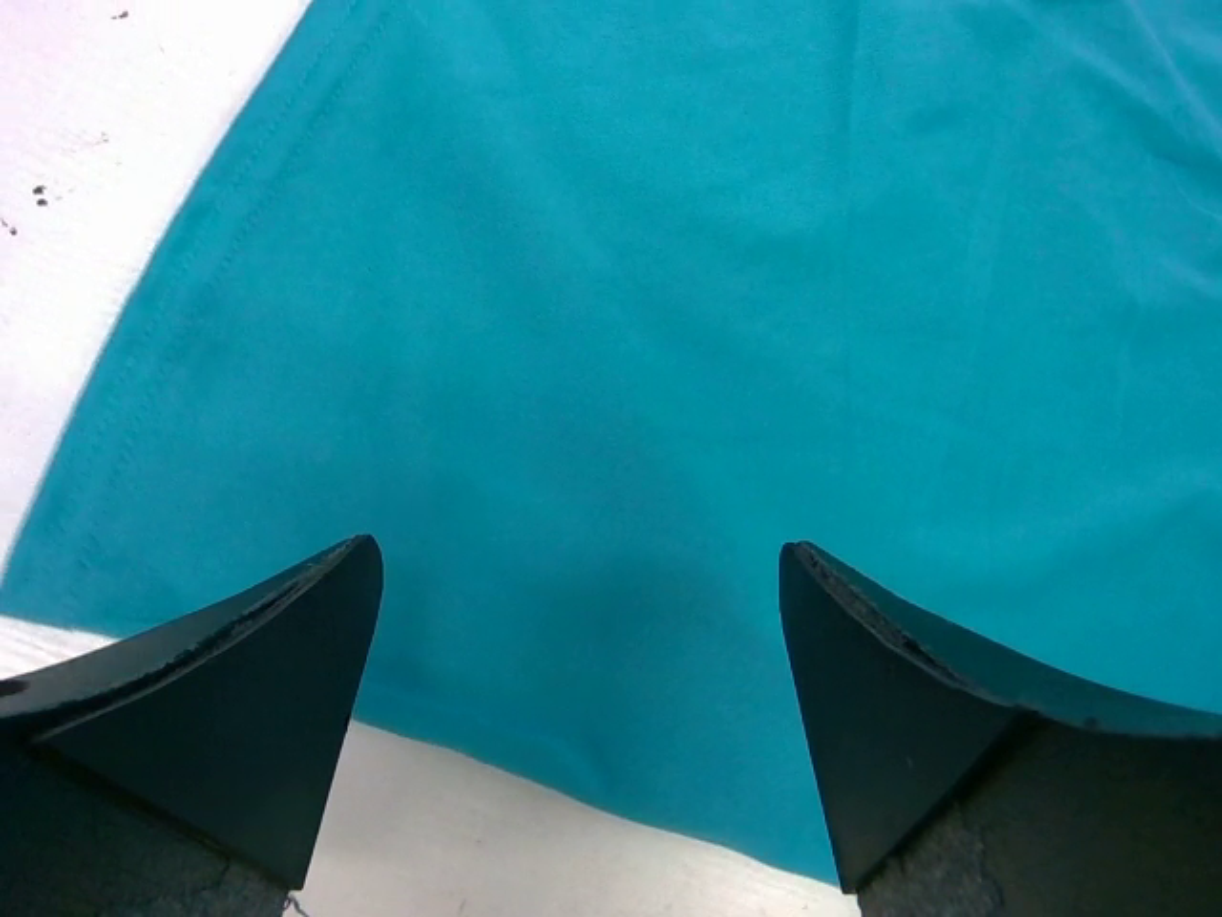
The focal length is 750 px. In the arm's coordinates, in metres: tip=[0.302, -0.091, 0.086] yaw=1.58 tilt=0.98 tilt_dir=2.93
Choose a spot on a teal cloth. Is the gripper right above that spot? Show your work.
Teal cloth: at (592, 300)
Spot straight below the gripper: (520, 541)
Gap right in the image ≈ 0.021 m
Gap up in the image ≈ 0.070 m
Image right, in the arm's axes = (cos(yaw), sin(yaw)) = (cos(1.58), sin(1.58)) = (-0.009, 1.000)
Image up, in the arm's axes = (-sin(yaw), cos(yaw)) = (-1.000, -0.009)
Move = gap right × image right + gap up × image up = 0.021 × (-0.009, 1.000) + 0.070 × (-1.000, -0.009) = (-0.070, 0.020) m
Goal = tip + move = (0.302, -0.091) + (-0.070, 0.020) = (0.232, -0.071) m
Distance to move = √((-0.070)² + 0.020²) = 0.073 m
Lined up (within 0.02 m)? 0.073 ≥ 0.02, so no
